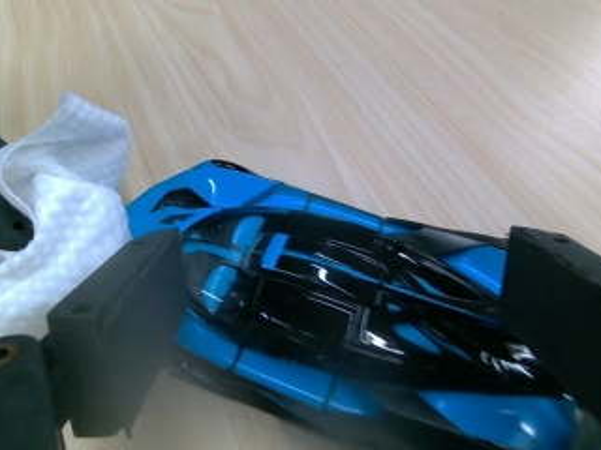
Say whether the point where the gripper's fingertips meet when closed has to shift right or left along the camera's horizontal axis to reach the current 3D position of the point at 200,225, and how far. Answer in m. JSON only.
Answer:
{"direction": "left", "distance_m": 0.041}

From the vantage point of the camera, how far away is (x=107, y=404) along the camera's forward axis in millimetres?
62

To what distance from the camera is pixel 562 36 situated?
0.767ft

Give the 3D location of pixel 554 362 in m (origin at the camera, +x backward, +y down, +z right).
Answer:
(-0.074, 0.026, 0.047)

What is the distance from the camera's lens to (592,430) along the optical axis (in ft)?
0.25

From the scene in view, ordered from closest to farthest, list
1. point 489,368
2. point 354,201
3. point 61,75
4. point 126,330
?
point 126,330, point 489,368, point 354,201, point 61,75

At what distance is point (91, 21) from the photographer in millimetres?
239

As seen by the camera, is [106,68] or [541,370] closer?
[541,370]

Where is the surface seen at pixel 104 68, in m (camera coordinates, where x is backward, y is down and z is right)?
(-0.213, -0.082, -0.102)

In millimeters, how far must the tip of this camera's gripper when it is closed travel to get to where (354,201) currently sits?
53

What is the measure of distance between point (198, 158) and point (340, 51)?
0.345 ft

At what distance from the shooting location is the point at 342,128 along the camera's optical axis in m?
0.19

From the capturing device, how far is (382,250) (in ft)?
0.37

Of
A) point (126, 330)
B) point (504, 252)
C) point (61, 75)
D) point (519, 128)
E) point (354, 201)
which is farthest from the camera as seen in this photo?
point (61, 75)

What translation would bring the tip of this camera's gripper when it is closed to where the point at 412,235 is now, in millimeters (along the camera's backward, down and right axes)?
(-7, -3, 23)

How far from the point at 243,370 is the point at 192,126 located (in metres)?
0.12

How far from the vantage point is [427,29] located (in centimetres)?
23.7

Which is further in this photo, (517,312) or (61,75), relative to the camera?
(61,75)

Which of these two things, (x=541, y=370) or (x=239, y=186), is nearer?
(x=541, y=370)

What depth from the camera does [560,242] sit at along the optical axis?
0.256 ft

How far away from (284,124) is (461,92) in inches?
3.60

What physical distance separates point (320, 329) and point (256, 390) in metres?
0.02

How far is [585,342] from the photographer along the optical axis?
6.8 cm

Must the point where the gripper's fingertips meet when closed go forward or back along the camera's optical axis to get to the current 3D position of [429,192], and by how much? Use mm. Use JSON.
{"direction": "forward", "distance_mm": 53}

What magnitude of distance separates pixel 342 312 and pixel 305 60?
0.16 m

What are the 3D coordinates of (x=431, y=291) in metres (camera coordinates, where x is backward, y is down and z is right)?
(-0.105, 0.017, 0.034)
